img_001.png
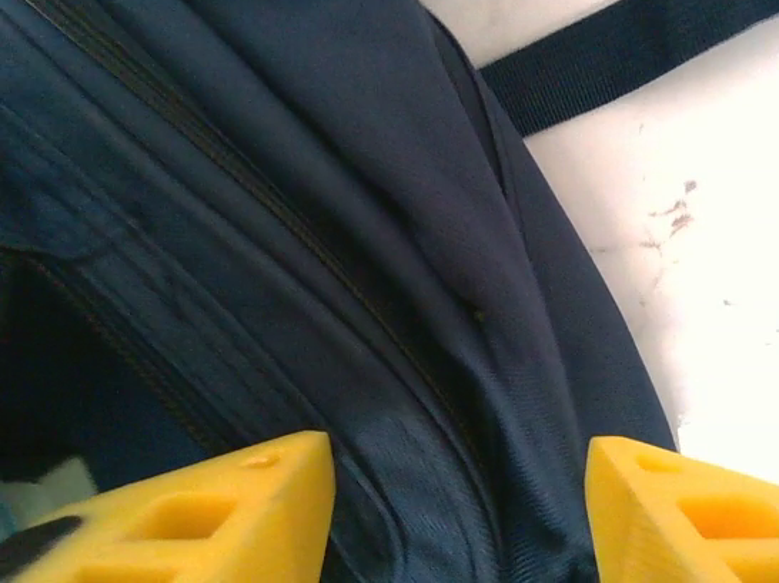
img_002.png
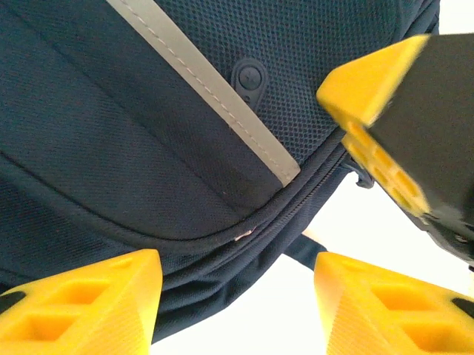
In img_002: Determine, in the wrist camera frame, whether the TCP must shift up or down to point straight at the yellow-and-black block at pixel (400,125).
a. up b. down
a
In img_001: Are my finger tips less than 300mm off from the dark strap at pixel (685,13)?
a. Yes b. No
a
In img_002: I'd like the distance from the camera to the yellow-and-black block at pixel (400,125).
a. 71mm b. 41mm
a
